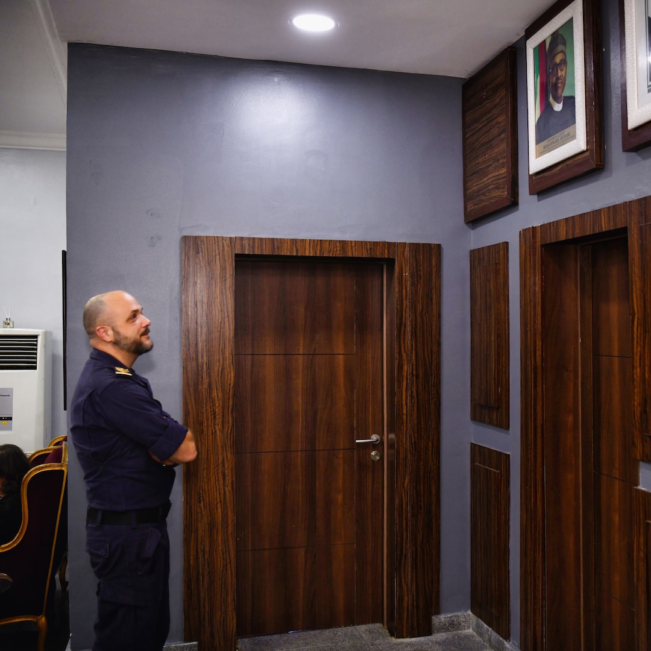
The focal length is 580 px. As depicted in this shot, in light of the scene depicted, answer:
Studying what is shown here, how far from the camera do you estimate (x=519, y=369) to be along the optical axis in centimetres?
265

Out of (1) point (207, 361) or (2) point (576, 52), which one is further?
(1) point (207, 361)

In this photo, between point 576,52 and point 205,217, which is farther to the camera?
point 205,217

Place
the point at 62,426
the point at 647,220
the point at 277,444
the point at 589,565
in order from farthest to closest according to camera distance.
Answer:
the point at 62,426
the point at 277,444
the point at 589,565
the point at 647,220

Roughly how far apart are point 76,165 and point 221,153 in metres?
0.67

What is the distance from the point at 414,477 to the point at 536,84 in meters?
1.93

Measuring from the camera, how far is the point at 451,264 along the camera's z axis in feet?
10.1

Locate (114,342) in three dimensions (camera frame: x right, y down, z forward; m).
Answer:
(-0.84, 0.07, 2.31)

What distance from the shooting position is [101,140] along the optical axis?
8.93ft

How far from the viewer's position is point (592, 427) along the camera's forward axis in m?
2.50

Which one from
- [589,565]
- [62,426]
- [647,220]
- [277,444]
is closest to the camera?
[647,220]

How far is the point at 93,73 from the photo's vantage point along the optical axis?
8.89 ft

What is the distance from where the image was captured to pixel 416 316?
297 centimetres

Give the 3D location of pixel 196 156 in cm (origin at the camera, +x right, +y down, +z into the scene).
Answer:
(-62, -81, 280)

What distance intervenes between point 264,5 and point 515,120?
123 centimetres

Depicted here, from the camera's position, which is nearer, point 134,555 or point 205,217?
point 134,555

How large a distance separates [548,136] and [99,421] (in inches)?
84.1

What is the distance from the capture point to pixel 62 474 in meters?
2.79

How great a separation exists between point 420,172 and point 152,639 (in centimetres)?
245

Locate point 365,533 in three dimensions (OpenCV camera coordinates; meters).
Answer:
(0.21, 1.11, 3.11)

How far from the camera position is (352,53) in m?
2.81

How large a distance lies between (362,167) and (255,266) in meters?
0.75

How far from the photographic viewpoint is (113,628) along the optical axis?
2.14 metres
